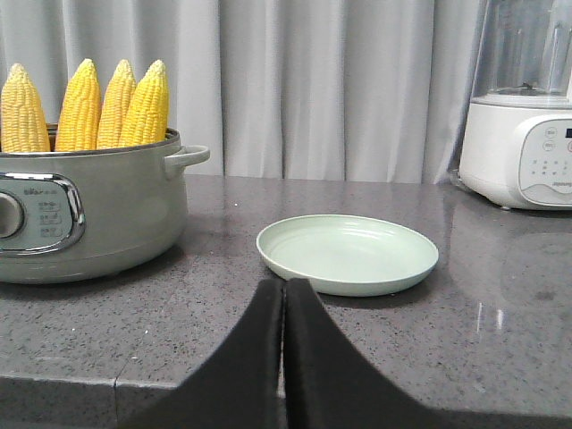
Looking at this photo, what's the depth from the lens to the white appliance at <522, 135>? 0.664 meters
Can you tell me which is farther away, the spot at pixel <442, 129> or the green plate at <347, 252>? the spot at pixel <442, 129>
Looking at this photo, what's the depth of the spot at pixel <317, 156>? 0.909 meters
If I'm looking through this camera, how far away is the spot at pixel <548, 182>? 0.676 meters
